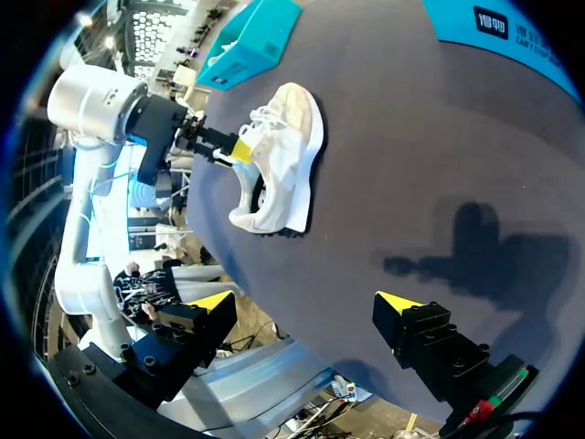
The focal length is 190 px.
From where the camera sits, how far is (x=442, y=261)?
0.198 m

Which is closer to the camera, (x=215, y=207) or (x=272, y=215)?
(x=272, y=215)

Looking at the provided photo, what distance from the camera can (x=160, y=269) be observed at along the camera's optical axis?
1.407 m

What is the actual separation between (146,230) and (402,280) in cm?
561.2

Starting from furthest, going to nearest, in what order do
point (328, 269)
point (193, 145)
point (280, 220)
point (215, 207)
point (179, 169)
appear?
point (179, 169), point (215, 207), point (328, 269), point (280, 220), point (193, 145)

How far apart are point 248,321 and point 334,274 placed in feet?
7.030

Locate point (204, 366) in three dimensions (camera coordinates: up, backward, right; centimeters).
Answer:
(-6.4, -6.0, -4.6)

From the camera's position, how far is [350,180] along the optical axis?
28.4 cm

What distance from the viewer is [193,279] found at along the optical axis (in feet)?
5.194

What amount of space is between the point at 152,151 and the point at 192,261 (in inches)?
158.95

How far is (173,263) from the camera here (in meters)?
3.195

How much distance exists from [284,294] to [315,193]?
8.74 inches

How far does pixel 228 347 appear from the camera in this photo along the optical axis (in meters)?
1.705

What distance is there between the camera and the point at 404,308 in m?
0.080

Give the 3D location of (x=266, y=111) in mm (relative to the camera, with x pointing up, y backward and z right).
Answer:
(186, -271, -64)

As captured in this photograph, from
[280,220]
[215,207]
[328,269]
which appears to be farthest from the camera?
[215,207]

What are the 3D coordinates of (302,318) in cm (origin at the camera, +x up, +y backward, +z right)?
(-19.2, -36.1, -0.7)

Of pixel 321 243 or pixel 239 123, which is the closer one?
pixel 321 243

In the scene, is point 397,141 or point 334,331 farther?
point 334,331

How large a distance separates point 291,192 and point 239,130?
1.222 ft

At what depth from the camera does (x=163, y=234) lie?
12.095 ft

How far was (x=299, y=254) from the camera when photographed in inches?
14.11

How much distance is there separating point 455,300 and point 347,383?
91.0 cm
